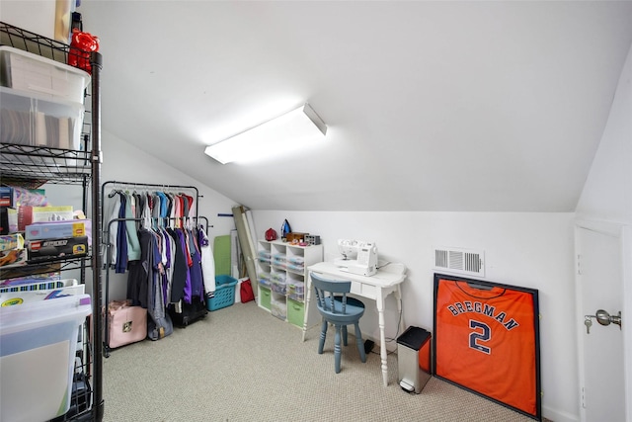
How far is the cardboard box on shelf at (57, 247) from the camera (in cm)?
74.2
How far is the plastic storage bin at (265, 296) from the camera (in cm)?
354.5
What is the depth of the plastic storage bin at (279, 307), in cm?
326.2
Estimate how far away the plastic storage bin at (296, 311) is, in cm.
301.0
